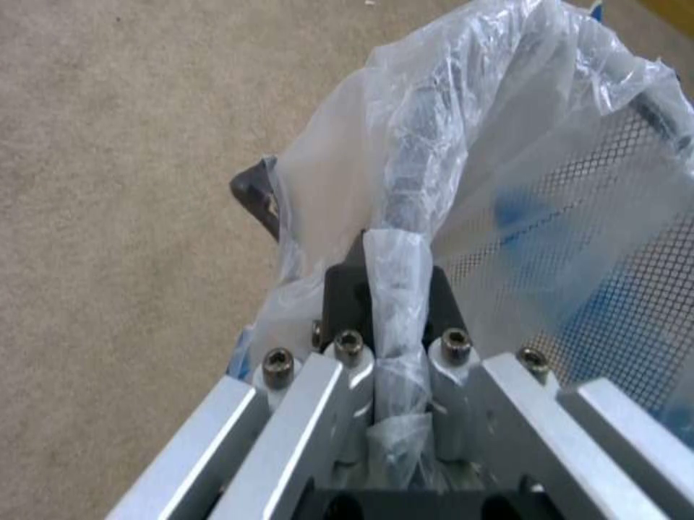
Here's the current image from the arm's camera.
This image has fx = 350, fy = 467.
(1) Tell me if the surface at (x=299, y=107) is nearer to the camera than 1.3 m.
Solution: yes
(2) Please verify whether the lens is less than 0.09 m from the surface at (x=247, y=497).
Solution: yes
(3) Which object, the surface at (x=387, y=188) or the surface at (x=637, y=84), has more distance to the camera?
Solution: surface at (x=637, y=84)
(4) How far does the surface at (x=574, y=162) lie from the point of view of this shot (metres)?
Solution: 0.185
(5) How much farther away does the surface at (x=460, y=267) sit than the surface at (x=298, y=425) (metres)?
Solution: 0.161
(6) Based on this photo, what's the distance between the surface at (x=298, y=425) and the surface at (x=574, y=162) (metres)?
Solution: 0.183
